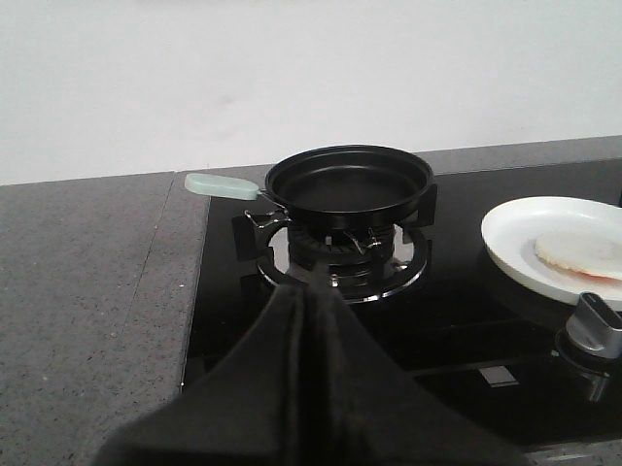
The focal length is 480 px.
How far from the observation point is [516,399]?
337 millimetres

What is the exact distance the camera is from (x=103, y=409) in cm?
35.0

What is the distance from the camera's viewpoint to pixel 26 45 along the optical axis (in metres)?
0.622

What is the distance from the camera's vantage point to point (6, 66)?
631 mm

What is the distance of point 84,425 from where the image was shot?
33.8 cm

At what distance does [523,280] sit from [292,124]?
413 millimetres

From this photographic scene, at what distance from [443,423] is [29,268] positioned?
0.554 metres

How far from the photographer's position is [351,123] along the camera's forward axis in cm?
73.4

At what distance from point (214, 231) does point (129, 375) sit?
8.46 inches

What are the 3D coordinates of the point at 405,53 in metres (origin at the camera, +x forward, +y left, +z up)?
(0.691, -0.136, 0.228)

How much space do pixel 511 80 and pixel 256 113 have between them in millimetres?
392

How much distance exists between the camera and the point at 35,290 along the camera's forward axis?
479 mm

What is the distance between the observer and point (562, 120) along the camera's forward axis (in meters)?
0.778

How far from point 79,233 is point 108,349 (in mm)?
225

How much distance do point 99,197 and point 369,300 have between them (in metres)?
0.426

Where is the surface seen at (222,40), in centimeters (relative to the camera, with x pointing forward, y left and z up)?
(65.1, 12.2, 23.3)

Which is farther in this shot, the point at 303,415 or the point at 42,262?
the point at 42,262

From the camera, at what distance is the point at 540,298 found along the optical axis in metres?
0.430

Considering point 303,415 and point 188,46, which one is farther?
point 188,46

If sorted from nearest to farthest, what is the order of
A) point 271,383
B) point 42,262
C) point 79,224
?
point 271,383, point 42,262, point 79,224

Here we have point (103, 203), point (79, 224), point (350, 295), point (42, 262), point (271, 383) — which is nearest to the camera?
point (271, 383)

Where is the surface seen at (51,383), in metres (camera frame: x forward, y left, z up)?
(0.372, 0.201, -0.134)

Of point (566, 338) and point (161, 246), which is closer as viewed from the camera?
point (566, 338)
